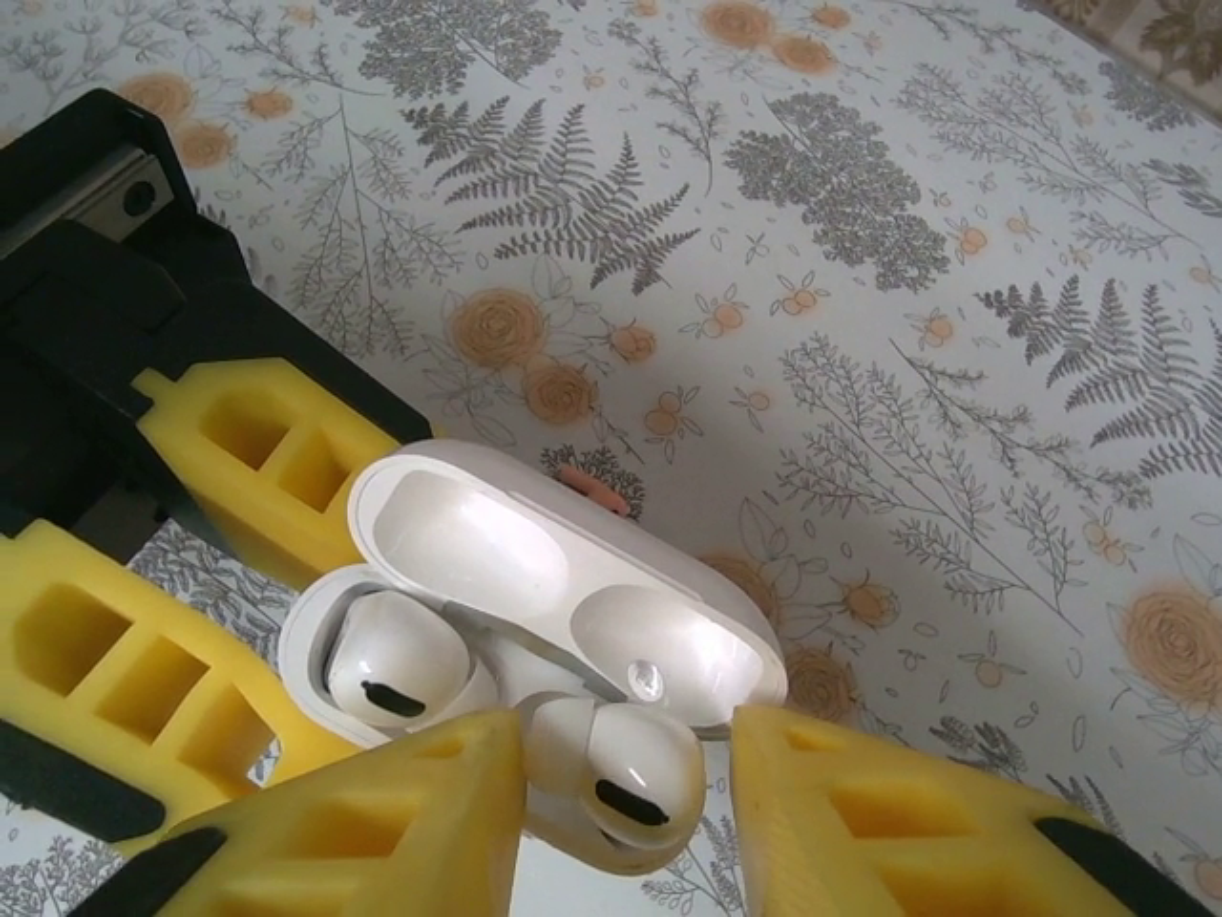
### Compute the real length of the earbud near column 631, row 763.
~0.9 inches

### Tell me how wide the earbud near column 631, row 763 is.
~0.6 inches

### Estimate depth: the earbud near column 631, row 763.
~3.5 inches

